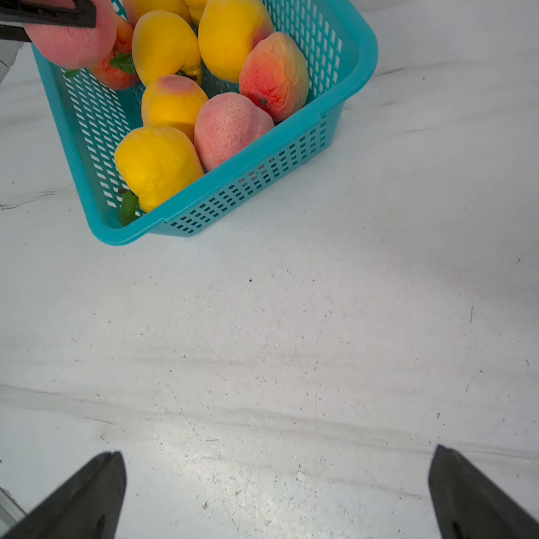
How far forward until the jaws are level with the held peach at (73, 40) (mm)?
261

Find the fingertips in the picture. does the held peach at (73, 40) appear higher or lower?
higher

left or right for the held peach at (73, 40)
left

